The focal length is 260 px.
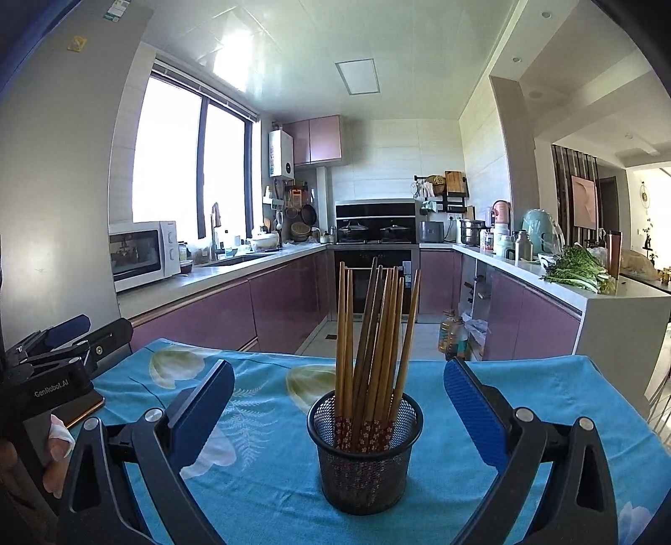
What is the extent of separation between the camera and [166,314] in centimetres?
70.2

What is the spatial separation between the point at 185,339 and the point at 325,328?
1.759 meters

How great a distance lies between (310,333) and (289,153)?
192.5 centimetres

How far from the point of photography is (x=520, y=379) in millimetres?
310

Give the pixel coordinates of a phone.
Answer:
[84, 412]

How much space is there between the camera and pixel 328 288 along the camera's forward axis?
2.584 metres

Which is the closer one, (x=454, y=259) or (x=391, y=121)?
(x=454, y=259)

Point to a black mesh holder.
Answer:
[363, 452]

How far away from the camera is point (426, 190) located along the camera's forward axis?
258.0 centimetres

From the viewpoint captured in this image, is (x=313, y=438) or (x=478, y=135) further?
(x=478, y=135)

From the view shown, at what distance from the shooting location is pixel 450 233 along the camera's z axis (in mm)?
2634

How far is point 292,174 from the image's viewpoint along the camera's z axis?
2.625m

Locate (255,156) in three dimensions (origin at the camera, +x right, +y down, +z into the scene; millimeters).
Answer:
(-818, -1334, 2233)

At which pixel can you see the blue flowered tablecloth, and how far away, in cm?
(524, 398), 27.3 cm

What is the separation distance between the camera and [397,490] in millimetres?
167

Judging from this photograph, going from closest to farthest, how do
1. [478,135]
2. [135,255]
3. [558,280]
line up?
[558,280] < [135,255] < [478,135]

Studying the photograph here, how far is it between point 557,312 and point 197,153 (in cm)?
227.5

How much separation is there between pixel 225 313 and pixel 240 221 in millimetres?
1556

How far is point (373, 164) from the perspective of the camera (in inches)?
106.69

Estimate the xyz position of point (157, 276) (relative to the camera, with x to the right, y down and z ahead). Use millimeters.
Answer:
(-721, -57, 849)
